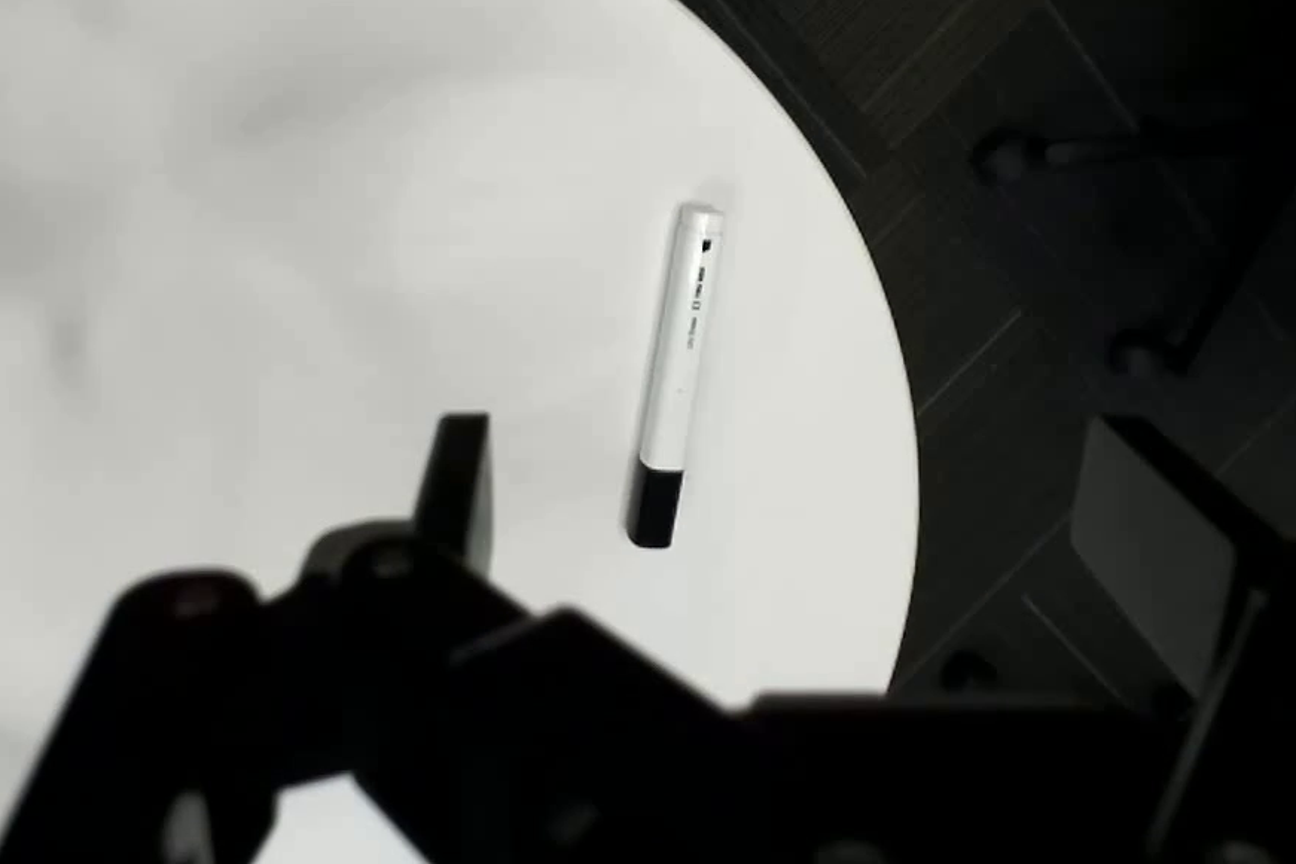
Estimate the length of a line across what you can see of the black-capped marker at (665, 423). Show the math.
True size ≈ 14.1 cm
Edge pixels: (646, 548), (700, 204)
Apparent size = √((700 - 646)² + (548 - 204)²) = 348 px
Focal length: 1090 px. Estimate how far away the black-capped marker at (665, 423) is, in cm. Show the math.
Distance = focal length × true size / apparent size = 1090 × 14.1 / 348 = 44.2 cm
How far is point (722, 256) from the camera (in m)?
0.430
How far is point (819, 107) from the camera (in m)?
1.219
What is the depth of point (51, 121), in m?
0.365
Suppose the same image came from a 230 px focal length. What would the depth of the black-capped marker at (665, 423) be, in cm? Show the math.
Distance = focal length × true size / apparent size = 230 × 14.1 / 348 = 9.3 cm
